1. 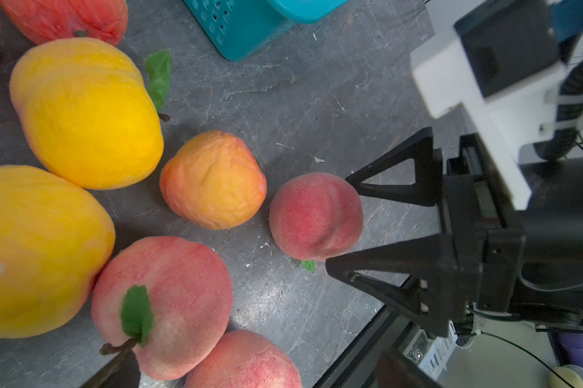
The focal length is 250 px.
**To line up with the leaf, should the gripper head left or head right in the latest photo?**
Left

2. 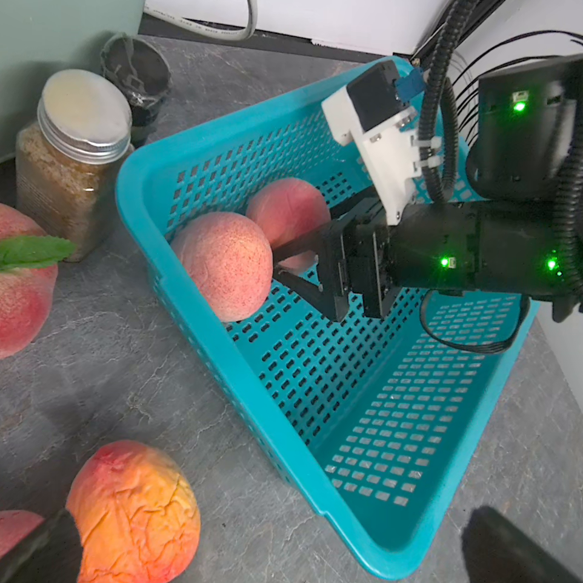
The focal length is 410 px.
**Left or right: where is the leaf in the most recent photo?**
Left

